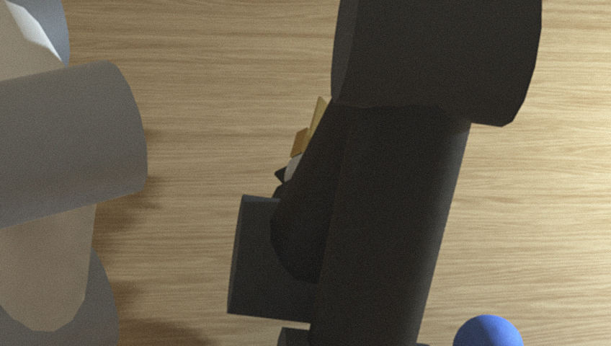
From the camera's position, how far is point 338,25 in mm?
729

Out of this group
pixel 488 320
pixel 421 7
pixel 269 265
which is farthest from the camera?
pixel 488 320

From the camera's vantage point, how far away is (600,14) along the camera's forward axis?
1.499 meters

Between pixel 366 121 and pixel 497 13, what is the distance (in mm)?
114

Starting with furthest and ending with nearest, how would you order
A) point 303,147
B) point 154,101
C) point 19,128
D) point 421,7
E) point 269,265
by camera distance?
point 154,101 → point 303,147 → point 269,265 → point 421,7 → point 19,128

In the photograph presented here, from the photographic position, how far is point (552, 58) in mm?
1401

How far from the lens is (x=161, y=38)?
1.290 meters

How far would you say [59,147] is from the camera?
566mm

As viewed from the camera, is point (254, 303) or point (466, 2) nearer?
point (466, 2)

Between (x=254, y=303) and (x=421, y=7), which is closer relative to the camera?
(x=421, y=7)

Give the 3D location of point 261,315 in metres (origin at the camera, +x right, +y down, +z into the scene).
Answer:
(-0.038, 0.124, 0.905)

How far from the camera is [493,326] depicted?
37.88 inches

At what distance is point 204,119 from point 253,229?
0.344m

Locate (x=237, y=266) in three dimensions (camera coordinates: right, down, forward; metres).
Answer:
(-0.057, 0.078, 0.873)

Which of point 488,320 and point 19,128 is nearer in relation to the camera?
point 19,128

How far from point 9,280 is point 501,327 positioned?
18.94 inches

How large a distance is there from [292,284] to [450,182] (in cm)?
21.6

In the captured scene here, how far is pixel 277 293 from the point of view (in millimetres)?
882

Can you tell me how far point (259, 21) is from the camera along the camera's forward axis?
4.425ft

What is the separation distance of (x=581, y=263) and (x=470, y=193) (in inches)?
5.69

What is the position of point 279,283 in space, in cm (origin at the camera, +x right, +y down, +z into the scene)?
(-2.2, 9.3, 87.8)

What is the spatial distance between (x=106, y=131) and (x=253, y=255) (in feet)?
1.036

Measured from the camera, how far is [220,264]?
3.434ft
